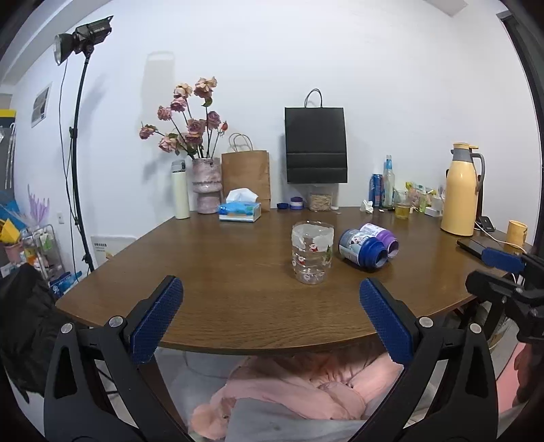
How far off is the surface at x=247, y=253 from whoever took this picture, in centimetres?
46.9 cm.
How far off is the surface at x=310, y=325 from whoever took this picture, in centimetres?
23.9 cm.
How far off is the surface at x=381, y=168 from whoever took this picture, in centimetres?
94.3 cm.
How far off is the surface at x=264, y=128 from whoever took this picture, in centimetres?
89.8 cm.
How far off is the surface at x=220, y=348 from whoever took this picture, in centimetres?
20.2 cm.
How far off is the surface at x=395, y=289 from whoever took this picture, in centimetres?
29.2 cm.
